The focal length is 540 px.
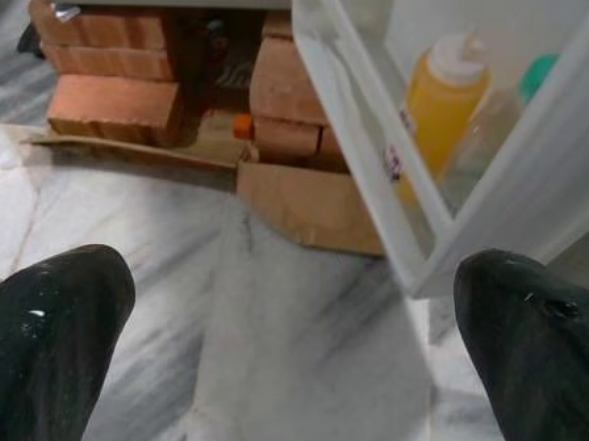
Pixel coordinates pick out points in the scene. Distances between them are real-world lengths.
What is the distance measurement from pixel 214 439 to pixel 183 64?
1.949 feet

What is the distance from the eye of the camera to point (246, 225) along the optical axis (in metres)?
0.838

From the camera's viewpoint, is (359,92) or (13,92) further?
(13,92)

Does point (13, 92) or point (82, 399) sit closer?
point (82, 399)

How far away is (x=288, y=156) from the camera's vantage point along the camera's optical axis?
2.662ft

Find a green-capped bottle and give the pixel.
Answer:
(501,113)

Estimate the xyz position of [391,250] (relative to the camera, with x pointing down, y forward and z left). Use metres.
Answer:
(0.026, 0.479, -0.083)

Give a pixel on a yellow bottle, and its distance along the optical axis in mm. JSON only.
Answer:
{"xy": [438, 100], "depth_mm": 418}

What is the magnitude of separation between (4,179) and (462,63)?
2.552 feet

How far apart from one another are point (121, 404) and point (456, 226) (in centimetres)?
57.0

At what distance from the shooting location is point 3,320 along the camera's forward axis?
0.063 m

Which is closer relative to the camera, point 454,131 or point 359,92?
point 454,131

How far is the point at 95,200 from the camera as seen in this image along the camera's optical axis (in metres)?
0.860

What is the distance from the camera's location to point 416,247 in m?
0.469

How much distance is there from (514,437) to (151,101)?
2.781 feet

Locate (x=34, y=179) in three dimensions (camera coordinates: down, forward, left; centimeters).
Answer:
(-7.0, 87.9, 43.8)

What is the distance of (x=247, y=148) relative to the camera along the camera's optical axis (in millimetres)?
887

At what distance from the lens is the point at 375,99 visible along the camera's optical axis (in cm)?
42.7

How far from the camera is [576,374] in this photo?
6.8 cm
